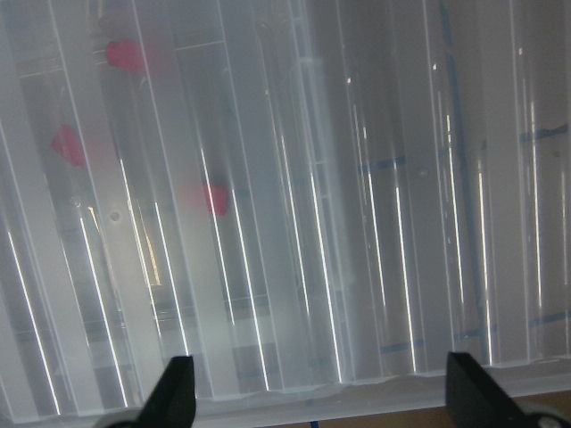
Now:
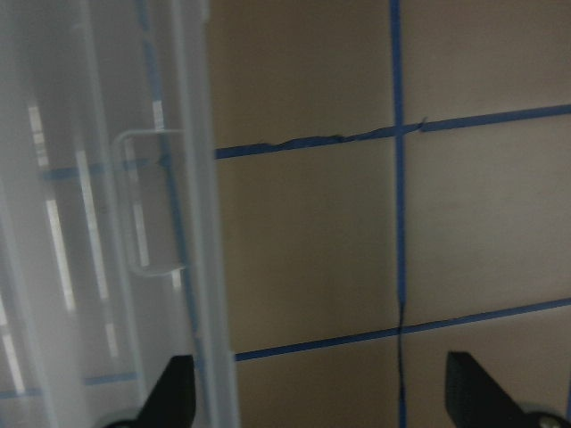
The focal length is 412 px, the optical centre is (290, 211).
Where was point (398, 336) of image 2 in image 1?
out of view
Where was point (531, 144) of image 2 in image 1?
out of view
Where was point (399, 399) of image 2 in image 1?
out of view
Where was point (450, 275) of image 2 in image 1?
out of view
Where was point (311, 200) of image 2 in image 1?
out of view
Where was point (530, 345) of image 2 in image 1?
out of view
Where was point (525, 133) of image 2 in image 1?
out of view
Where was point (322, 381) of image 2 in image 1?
out of view
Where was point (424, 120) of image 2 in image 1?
out of view
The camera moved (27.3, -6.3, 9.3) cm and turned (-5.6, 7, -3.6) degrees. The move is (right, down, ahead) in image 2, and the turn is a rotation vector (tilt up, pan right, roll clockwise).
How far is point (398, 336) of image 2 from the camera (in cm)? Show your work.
In image 1: out of view, so can't triangulate
Estimated depth ≈ 50.1 cm
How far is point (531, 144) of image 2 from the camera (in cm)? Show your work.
In image 1: out of view, so can't triangulate
Estimated depth ≈ 45.1 cm
